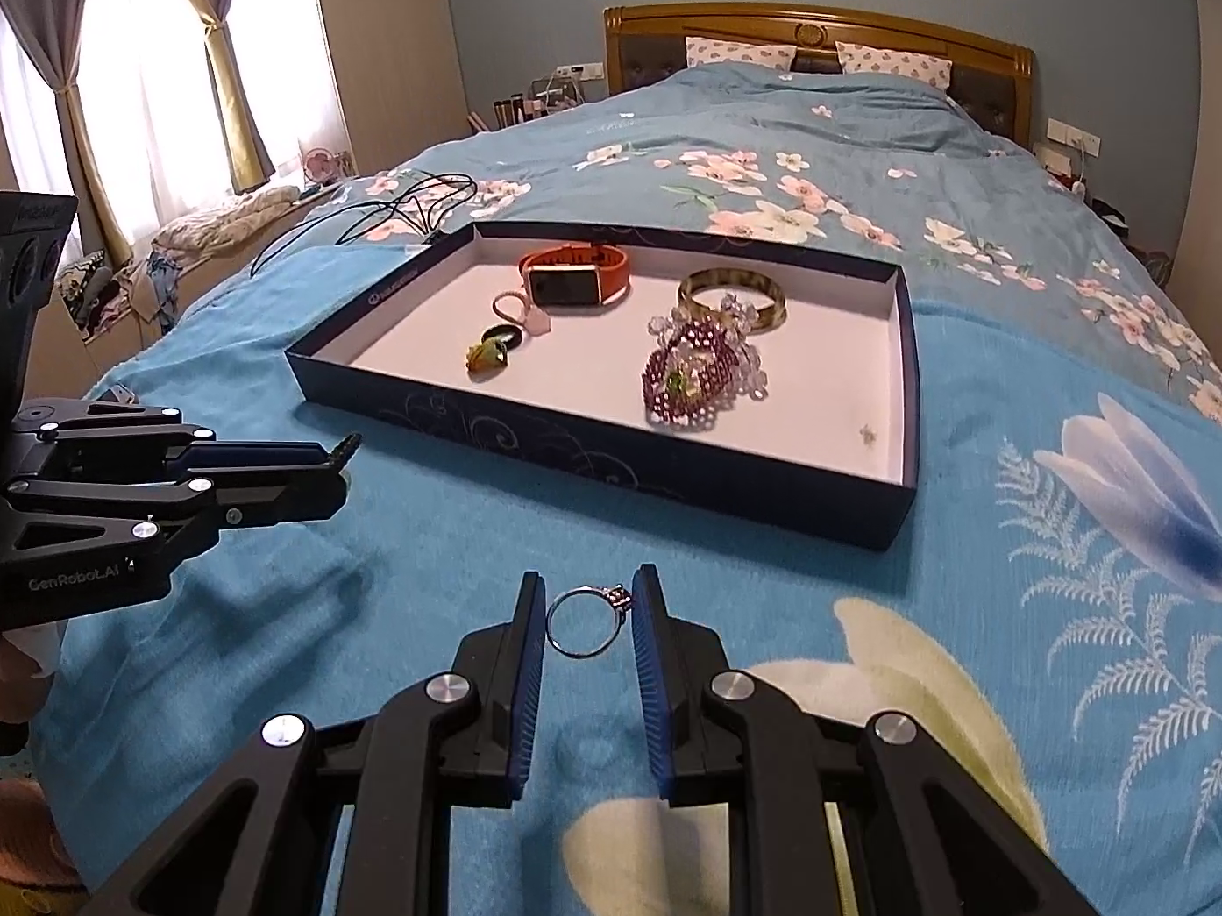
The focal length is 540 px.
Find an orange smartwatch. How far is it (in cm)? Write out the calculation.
Position in the image: (574, 273)
Edge pixels: (522, 276), (629, 274)
Apparent size = √((629 − 522)² + (276 − 274)²) = 107 px
True size ≈ 6.3 cm
Depth = focal length × true size / apparent size = 540 × 6.3 / 107 = 31.8 cm
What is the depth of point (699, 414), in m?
0.225
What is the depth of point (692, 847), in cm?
10.7
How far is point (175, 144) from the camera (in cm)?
155.5
